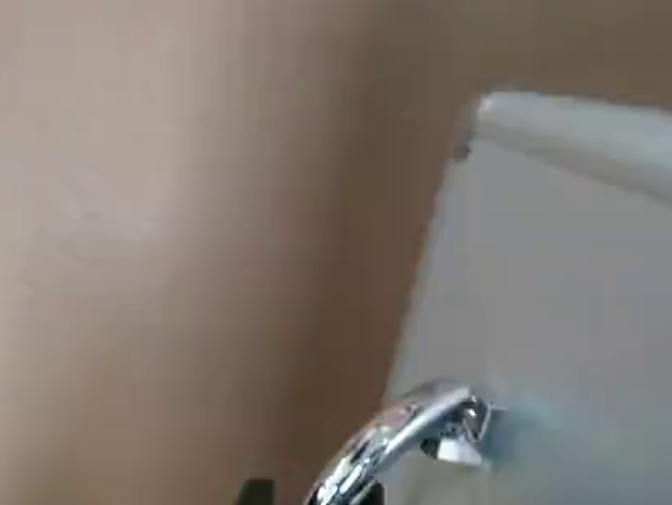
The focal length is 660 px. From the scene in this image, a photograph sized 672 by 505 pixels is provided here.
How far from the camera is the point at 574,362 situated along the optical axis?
6.08 inches

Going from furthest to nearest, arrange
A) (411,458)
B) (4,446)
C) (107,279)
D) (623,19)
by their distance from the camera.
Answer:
(4,446) → (107,279) → (623,19) → (411,458)

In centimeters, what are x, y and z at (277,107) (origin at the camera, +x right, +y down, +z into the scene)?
(-3.0, -7.5, 34.8)

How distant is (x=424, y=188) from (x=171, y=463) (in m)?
0.229

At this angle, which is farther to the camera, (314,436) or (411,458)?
(314,436)

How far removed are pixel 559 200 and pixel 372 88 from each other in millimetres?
184

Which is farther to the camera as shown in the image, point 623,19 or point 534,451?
point 623,19

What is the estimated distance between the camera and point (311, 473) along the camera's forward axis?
39.0cm

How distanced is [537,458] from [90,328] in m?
0.299

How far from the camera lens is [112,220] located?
370 mm

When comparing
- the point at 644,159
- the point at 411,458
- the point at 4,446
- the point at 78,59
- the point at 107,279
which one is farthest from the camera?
the point at 4,446

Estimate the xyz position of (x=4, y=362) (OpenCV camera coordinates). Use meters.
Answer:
(-0.202, 0.067, 0.397)

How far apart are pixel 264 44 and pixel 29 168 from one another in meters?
0.148

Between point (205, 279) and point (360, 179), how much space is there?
4.11 inches

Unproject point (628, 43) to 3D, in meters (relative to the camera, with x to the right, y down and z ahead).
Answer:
(0.143, -0.102, 0.323)

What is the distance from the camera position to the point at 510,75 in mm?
332

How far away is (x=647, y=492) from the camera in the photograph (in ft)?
0.409

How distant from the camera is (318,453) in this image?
387 millimetres

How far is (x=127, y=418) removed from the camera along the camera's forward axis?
397mm

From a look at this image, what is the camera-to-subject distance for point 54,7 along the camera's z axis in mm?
349

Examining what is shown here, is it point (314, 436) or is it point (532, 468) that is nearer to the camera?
point (532, 468)

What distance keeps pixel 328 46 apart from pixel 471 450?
23.4cm

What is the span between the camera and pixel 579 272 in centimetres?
16.0
